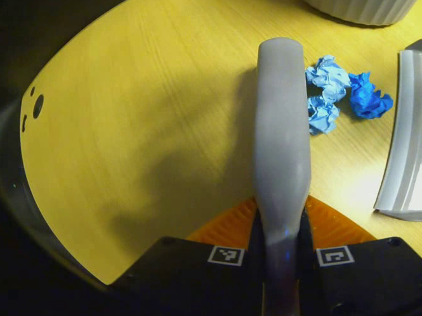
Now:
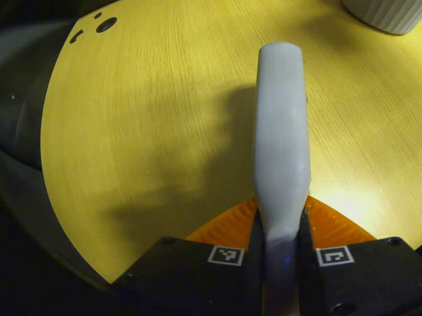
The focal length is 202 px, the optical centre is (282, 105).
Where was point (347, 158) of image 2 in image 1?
hidden
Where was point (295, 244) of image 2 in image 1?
on the gripper
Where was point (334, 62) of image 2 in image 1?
hidden
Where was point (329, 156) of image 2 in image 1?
hidden
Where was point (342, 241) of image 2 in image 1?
on the gripper
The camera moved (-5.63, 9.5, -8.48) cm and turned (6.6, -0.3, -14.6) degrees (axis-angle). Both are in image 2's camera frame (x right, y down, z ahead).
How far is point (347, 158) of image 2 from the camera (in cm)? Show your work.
In image 1: hidden, so can't triangulate
Depth by eye ≈ 19.3 cm
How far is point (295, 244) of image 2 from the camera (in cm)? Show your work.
In image 1: it moves with the camera, so can't triangulate
Depth by eye ≈ 8.9 cm
